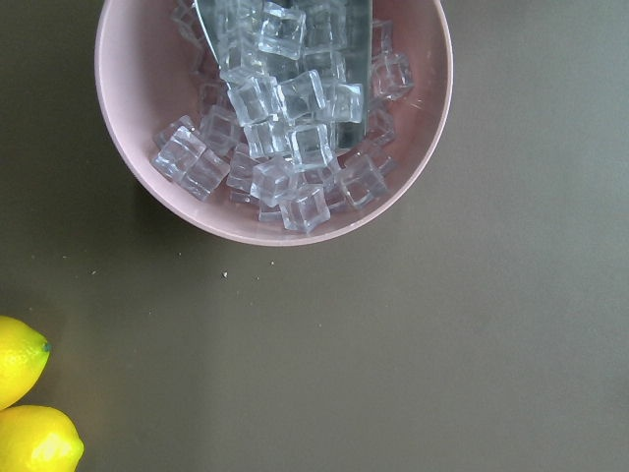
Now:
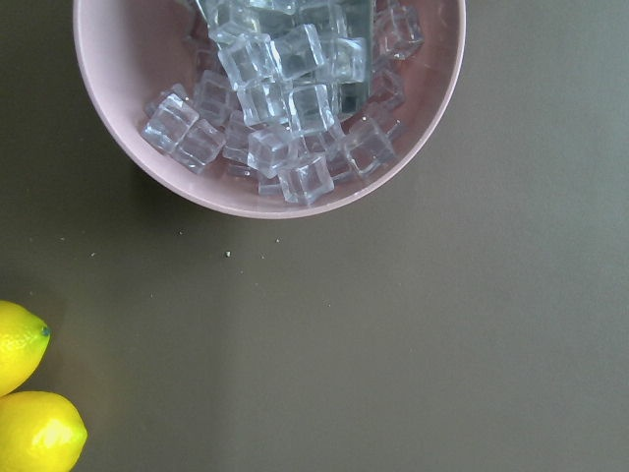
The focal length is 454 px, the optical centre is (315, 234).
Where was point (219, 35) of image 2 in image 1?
[230, 76]
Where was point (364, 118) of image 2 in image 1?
[358, 153]
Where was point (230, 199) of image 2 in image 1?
[233, 225]
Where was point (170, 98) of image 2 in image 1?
[179, 130]
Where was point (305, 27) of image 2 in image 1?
[309, 73]
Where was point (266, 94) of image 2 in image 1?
[271, 131]
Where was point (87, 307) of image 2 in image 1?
[86, 323]
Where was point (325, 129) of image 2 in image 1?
[325, 165]
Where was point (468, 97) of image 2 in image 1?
[452, 134]
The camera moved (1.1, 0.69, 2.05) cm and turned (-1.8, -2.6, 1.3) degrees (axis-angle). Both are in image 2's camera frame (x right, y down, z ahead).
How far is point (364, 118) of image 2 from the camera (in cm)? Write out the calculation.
In image 1: (358, 153)
Lens distortion: small
Without the rotation = (358, 153) rotated by (1.8, 2.6, -1.3) degrees = (377, 137)
Parallax in y = 137 − 118 = 19 px
Pixels from centre = 137 − 234 = -97 px
Depth = (focal length × move down − pixels from centre × move ahead) ÷ parallax = (454 × 0.69 − (-97) × 2.05) ÷ 19 = (313.26 − (-198.85)) ÷ 19 = 512.11 ÷ 19 = 27.0 cm
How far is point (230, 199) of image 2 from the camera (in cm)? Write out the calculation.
In image 1: (233, 225)
Lens distortion: small
Without the rotation = (233, 225) rotated by (1.8, 2.6, -1.3) degrees = (254, 212)
Parallax in x = 254 − 230 = 24 px
Pixels from centre = 254 − 315 = -61 px
Depth = (focal length × move right − pixels from centre × move ahead) ÷ parallax = (454 × 1.1 − (-61) × 2.05) ÷ 24 = (499.4 − (-125.05)) ÷ 24 = 624.45 ÷ 24 = 26.0 cm
